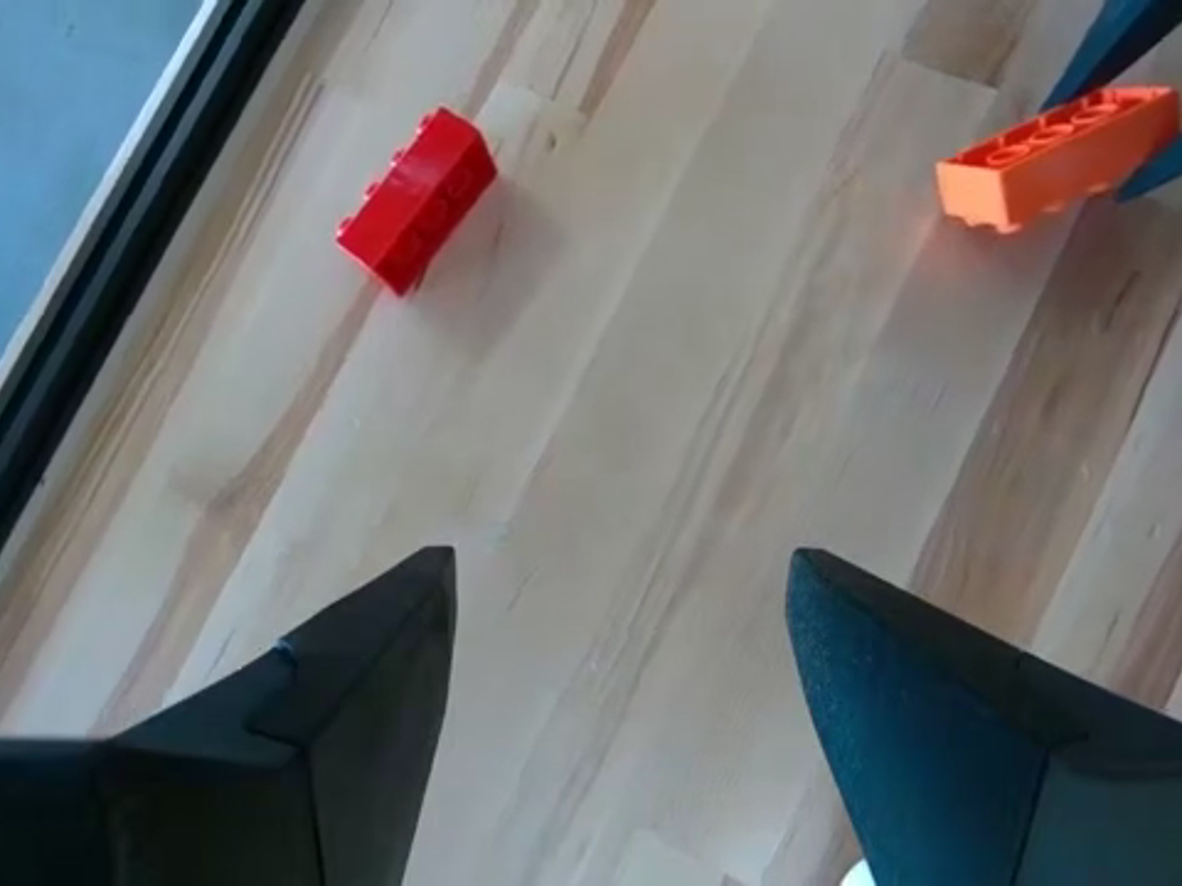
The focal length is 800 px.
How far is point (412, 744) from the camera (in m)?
0.085
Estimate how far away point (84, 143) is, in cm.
135.8
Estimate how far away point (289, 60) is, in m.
0.333
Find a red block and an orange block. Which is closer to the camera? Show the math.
Red block: pixel (439, 175), depth ~ 28.4 cm
Orange block: pixel (1067, 156), depth ~ 24.9 cm
Compare the depths: 24.9 < 28.4
Closer: orange block
